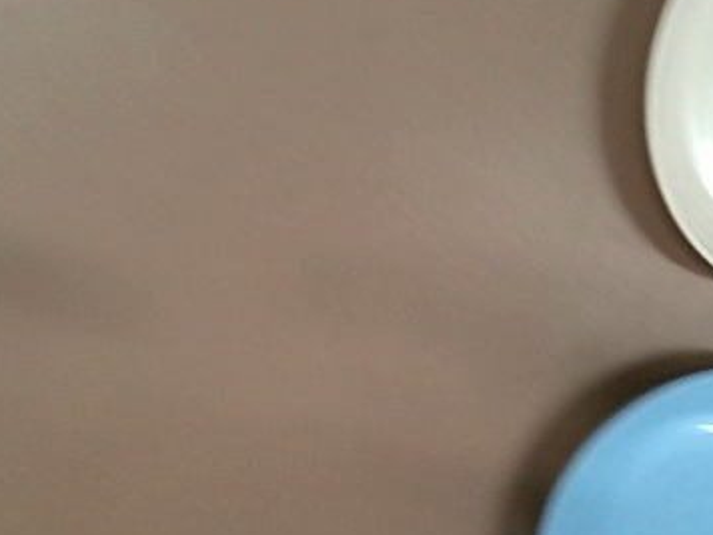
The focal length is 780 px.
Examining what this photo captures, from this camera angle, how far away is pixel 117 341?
361 mm

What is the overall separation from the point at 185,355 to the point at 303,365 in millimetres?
57

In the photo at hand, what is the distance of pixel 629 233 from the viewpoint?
387 mm

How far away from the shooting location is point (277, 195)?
36.1cm

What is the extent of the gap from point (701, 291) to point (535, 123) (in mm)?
124

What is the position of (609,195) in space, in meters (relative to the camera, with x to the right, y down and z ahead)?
(0.123, -0.035, 0.382)

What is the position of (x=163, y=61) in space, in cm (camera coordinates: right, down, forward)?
(-8.4, -8.9, 34.5)

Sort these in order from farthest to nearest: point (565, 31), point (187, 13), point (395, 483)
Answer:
point (395, 483) > point (565, 31) > point (187, 13)

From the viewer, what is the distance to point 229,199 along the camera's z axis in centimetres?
35.8

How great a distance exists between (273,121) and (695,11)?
197mm

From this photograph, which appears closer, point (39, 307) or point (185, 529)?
point (39, 307)

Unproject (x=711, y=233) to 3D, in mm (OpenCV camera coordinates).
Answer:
(172, -16, 379)

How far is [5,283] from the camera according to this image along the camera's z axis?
350 millimetres

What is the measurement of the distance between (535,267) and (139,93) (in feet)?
0.662

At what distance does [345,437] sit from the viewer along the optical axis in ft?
1.260

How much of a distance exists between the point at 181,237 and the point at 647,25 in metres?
0.238

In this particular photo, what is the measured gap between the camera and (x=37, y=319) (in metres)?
0.355

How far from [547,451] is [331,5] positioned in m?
0.244

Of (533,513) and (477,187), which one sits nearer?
(477,187)

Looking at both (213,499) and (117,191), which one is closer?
(117,191)

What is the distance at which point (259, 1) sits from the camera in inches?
13.64

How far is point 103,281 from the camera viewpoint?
14.01 inches

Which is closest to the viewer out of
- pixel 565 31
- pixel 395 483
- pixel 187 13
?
pixel 187 13
